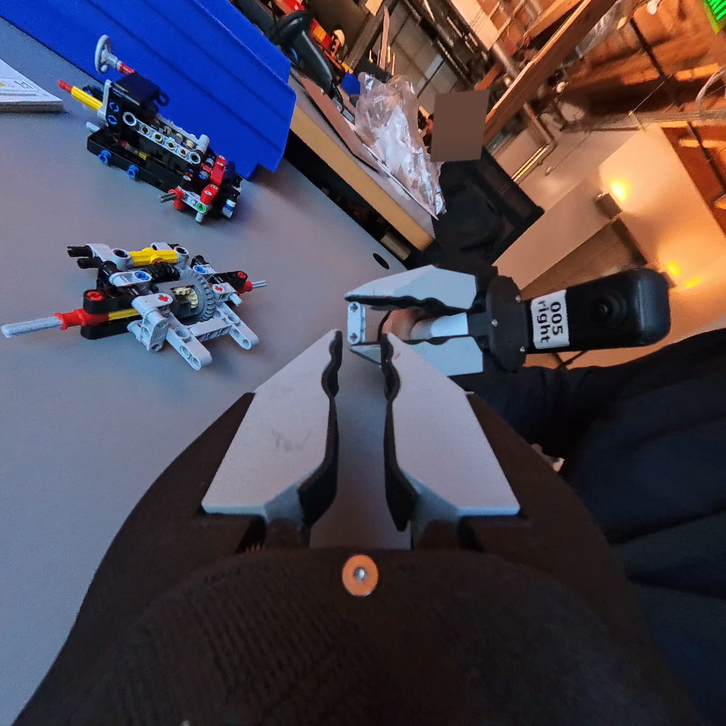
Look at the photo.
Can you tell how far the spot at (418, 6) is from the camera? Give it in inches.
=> 195.1
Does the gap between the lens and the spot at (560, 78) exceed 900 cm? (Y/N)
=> N.
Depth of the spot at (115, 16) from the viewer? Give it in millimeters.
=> 241
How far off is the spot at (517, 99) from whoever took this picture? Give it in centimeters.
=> 293.4
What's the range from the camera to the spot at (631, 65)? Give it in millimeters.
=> 3609
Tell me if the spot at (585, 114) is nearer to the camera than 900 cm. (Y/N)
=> Y.
